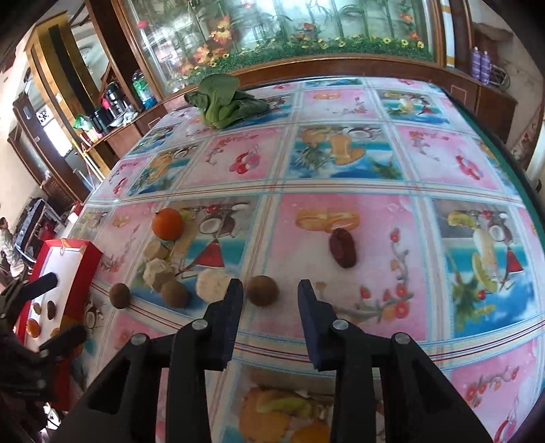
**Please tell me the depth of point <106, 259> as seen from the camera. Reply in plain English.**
That's 219 mm.

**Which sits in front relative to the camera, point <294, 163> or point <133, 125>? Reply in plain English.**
Point <294, 163>.

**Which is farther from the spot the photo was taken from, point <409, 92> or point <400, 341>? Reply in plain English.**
Point <409, 92>, by depth.

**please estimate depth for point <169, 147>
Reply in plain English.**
About 373 mm from the camera.

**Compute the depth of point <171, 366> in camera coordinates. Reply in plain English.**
52 mm, roughly.

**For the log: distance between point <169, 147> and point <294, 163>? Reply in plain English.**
About 295 mm.

